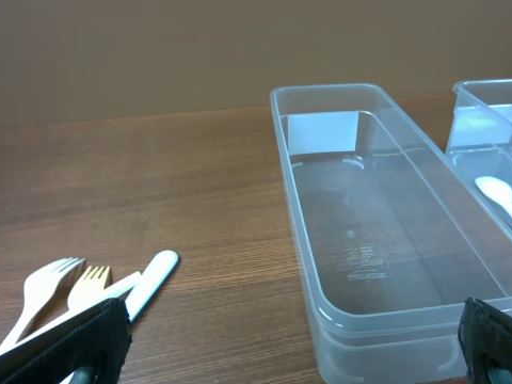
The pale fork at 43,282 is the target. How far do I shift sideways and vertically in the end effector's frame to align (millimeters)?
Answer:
You'd move 211mm to the left and 121mm down.
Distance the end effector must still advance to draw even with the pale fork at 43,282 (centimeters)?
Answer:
Approximately 15.3cm.
